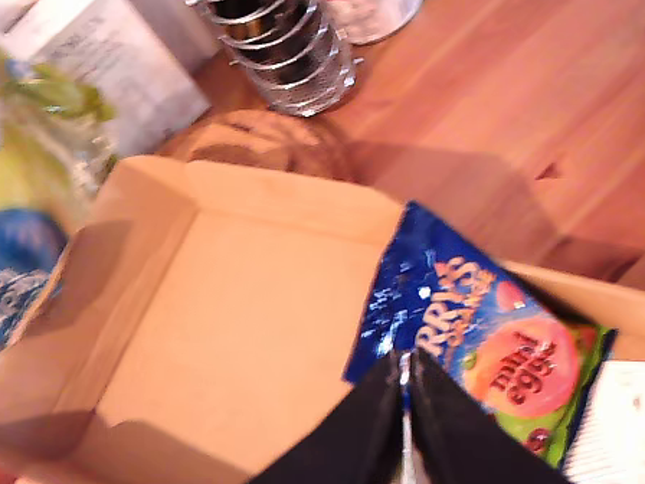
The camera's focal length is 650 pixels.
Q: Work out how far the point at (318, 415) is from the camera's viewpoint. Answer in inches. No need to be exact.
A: Depth: 16 in.
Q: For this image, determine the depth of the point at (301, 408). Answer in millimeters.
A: About 403 mm.
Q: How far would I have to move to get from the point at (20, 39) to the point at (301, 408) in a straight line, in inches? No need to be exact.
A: My estimate is 13 in.
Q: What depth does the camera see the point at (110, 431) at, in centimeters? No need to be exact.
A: The depth is 44 cm.
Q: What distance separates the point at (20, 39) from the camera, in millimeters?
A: I'd say 490 mm.
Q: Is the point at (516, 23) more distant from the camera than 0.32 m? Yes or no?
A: Yes
